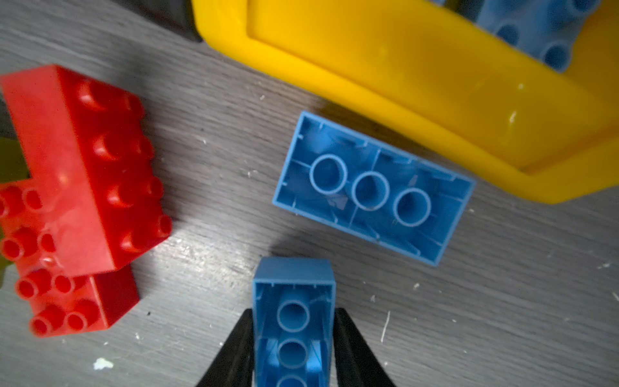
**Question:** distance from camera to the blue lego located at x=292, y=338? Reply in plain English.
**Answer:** Depth: 8.3 centimetres.

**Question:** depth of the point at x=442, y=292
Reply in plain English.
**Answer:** I'd estimate 10.5 centimetres.

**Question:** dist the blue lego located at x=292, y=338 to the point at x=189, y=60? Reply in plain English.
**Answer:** It's about 11.4 centimetres.

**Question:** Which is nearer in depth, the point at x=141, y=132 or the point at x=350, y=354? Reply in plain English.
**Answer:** The point at x=350, y=354 is closer to the camera.

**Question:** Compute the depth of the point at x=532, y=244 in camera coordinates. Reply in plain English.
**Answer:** It's roughly 10.0 centimetres from the lens.

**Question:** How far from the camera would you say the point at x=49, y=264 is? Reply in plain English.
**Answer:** Maybe 8.8 centimetres.

